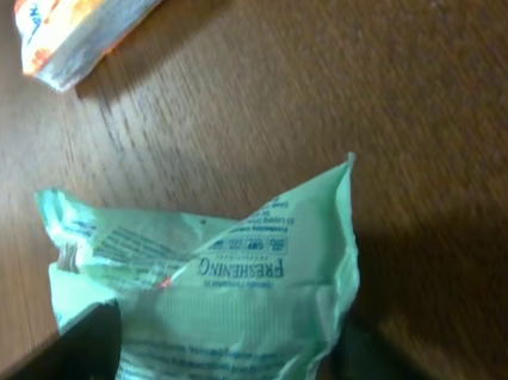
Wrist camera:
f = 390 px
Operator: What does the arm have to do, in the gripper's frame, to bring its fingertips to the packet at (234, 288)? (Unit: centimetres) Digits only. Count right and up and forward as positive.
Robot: 0.4, 1.5, -0.4
